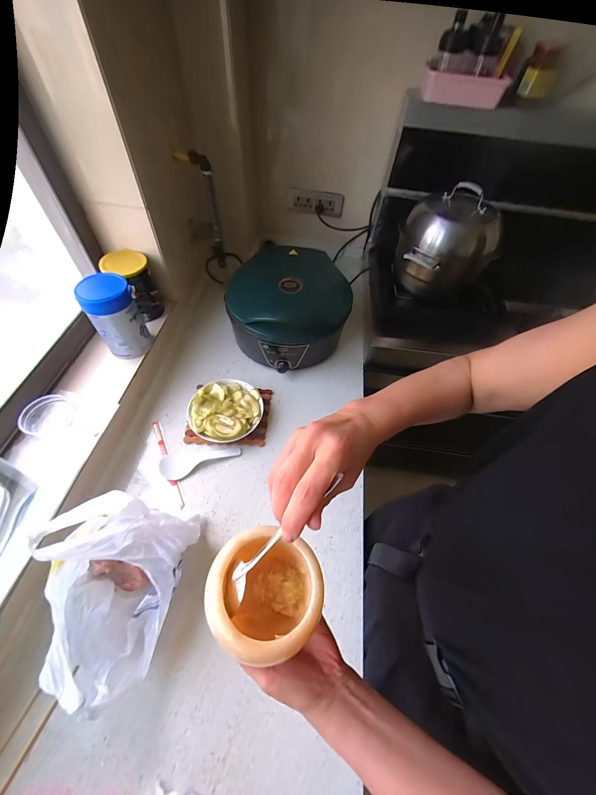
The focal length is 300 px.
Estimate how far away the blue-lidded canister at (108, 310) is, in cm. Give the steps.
Edge pixels: (90, 274), (145, 354)
Actual size ≈ 21.9 cm
Apparent size = √((145 - 90)² + (354 - 274)²) = 97 px
Depth = focal length · actual size / apparent size = 300 · 21.9 / 97 = 67.7 cm
